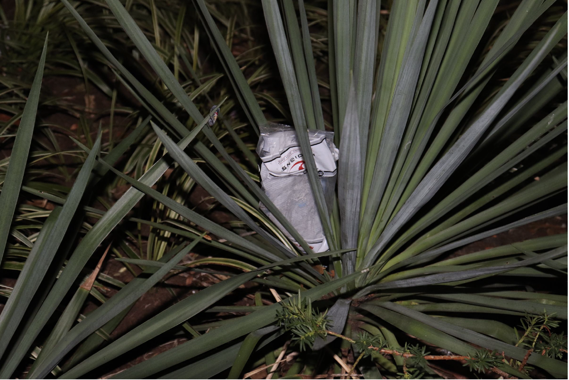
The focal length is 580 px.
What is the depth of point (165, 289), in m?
0.987
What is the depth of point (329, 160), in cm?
85.7
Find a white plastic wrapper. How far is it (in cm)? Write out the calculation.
Pixel: (296, 179)
Opposite edges: (286, 126), (314, 251)
Size in the image = √((314 - 286)² + (251 - 126)²) = 128 px
True size ≈ 19.5 cm
Distance = focal length × true size / size in the image = 580 × 19.5 / 128 = 88.4 cm
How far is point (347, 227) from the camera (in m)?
0.761
